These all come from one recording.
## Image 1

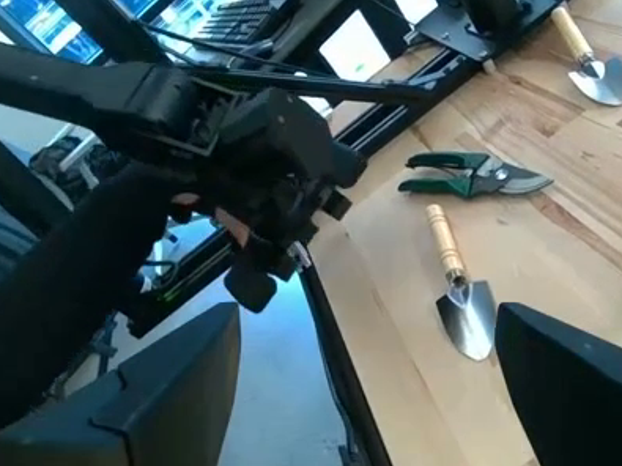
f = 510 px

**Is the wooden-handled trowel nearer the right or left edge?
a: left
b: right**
b: right

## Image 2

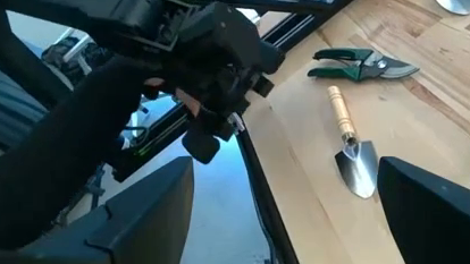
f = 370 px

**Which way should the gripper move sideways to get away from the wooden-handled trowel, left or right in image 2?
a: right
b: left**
b: left

